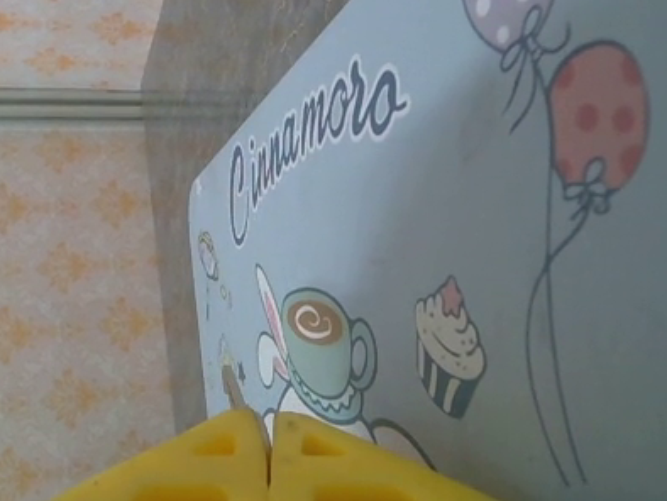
(1) Could you work out the distance between pixel (x=351, y=254) and the key at (x=231, y=383)? I need it in cm. Reply in plain English.
Solution: It's about 7.1 centimetres.
(2) Is the key at (x=231, y=383) at a shallower depth than pixel (x=26, y=285)? Return a boolean.
Solution: true
(3) Who's farther from the camera here, pixel (x=39, y=12) or pixel (x=645, y=415)? Reply in plain English.
Solution: Pixel (x=39, y=12), it's more distant.
(4) Less than 30 centimetres between the lens and pixel (x=300, y=175)? Return a boolean.
Solution: true
